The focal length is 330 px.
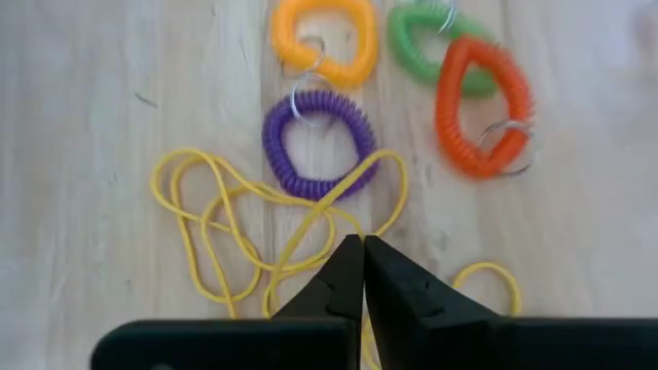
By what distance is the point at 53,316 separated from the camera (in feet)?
0.466

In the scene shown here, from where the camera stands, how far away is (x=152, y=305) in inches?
5.61

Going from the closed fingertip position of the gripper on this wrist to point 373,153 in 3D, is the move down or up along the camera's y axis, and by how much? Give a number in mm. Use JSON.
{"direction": "up", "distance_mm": 34}

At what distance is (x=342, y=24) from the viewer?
0.519 ft

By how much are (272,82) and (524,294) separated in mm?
147

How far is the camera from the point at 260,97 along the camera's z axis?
6.14 inches

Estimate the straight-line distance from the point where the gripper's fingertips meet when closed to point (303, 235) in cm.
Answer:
4.3

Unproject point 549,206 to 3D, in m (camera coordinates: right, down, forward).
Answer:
(0.097, 0.008, 0.147)

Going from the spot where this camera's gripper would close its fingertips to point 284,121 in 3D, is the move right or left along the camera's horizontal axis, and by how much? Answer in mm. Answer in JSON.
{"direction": "left", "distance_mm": 31}

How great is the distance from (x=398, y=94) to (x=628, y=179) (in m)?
0.110

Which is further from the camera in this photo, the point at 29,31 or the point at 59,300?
the point at 29,31

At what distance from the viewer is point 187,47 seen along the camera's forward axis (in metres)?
0.161

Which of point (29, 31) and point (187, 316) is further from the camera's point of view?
point (29, 31)

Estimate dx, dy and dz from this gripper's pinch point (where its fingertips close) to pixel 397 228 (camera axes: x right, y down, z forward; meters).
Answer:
(0.019, -0.002, 0.036)

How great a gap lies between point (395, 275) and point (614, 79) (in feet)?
0.523

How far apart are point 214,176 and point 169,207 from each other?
2.3 cm

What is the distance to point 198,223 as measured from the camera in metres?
0.148

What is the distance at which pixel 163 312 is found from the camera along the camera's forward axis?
142 millimetres

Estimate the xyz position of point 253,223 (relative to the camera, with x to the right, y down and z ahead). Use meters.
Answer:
(-0.035, 0.015, 0.147)

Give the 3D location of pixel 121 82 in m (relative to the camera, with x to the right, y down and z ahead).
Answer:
(-0.101, -0.051, 0.158)

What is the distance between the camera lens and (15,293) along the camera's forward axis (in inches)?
5.65

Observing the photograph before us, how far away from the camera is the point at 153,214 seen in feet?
0.487

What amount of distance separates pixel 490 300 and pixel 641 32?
0.147 meters

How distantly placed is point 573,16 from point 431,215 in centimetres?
12.1
